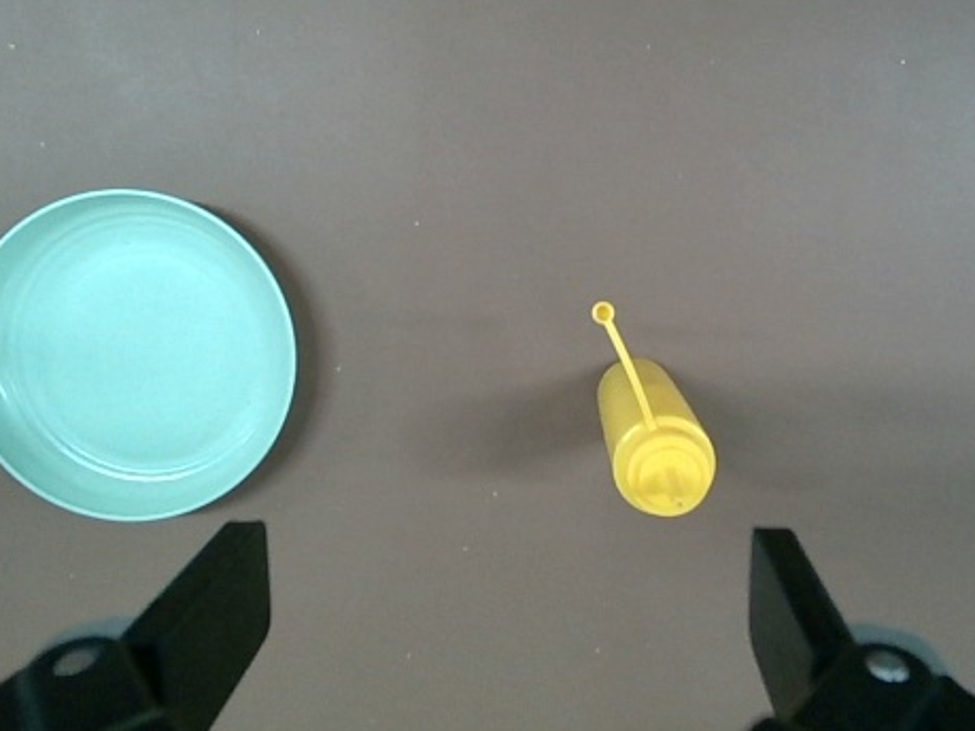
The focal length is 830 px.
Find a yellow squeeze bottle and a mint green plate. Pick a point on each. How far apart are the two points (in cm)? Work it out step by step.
Yellow squeeze bottle: at (661, 453), depth ≈ 36.7 cm
Mint green plate: at (128, 338), depth ≈ 50.2 cm
Offset in the image plane ≈ 31.4 cm
Depth offset = 50.2 − 36.7 = 13.5 cm
Distance = √(offset in the image plane² + depth offset²) = √(31.4² + 13.5²) = 34.2 cm
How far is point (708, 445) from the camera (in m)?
0.380
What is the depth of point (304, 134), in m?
0.501
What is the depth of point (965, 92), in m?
0.510
